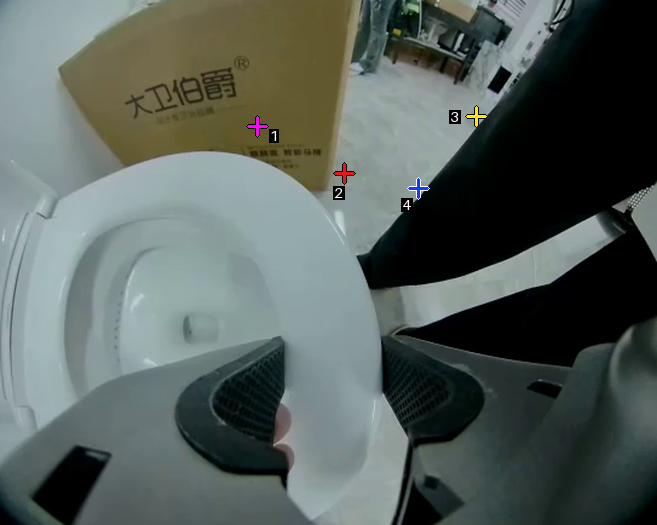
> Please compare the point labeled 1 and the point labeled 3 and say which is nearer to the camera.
the point labeled 1
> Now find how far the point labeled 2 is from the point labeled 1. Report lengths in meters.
0.377 m
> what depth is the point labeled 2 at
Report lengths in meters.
0.658 m
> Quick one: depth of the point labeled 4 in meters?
0.668 m
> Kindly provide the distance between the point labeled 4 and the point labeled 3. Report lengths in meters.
1.324 m
